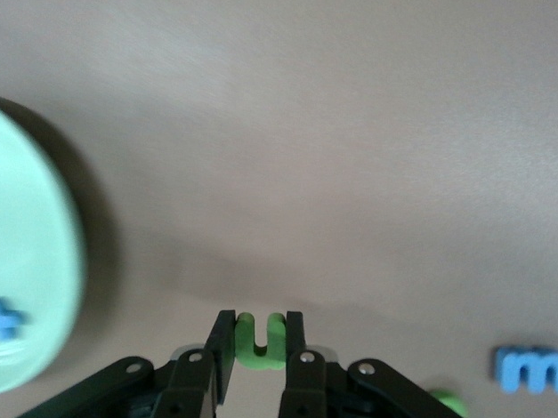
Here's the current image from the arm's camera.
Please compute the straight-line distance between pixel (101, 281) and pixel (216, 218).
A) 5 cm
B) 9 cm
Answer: B
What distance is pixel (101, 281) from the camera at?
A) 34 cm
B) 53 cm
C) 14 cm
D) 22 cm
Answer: D
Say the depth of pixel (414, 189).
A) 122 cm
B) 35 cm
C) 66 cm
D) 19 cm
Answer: D
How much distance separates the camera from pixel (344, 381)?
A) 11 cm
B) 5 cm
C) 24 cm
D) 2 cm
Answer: A
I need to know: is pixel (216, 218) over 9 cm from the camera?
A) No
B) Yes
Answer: B
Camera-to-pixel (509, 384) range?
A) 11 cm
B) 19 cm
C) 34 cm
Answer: B
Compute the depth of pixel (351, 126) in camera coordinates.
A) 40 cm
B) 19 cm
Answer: B
